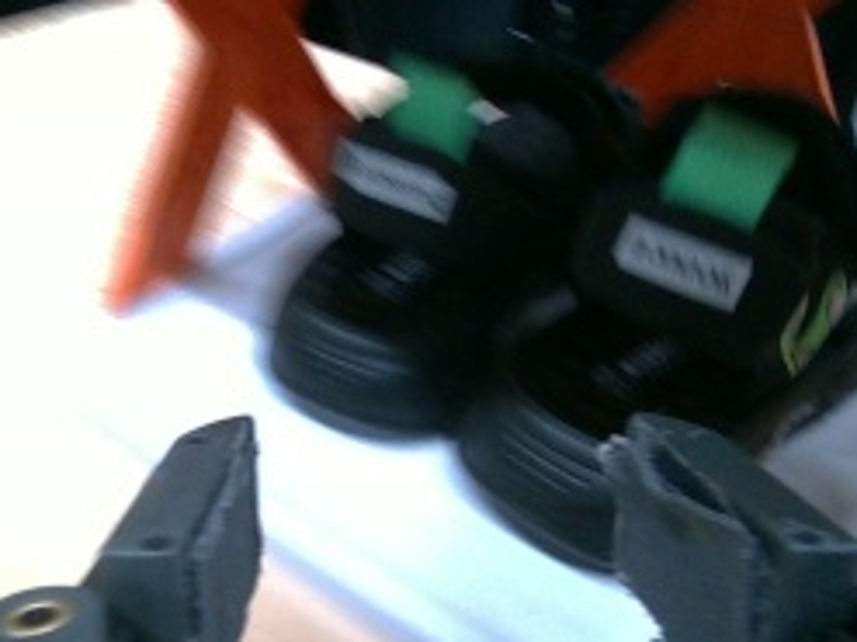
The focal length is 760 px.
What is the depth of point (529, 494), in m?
0.18
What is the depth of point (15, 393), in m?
0.24
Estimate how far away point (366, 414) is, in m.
0.21
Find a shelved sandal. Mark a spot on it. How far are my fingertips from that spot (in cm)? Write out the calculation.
Where the fingertips would meet: at (436, 460), depth ≈ 11.2 cm
Shelved sandal: at (713, 331), depth ≈ 16.8 cm
Ahead = object depth − fingertip depth = 16.8 − 11.2 = 5.6 cm
Right of the fingertips ≈ 6.6 cm
Down from the fingertips ≈ -2.5 cm
Straight-line distance = √(ahead² + right² + down²) = √(5.6² + 6.6² + (-2.5)²) = 9.0 cm
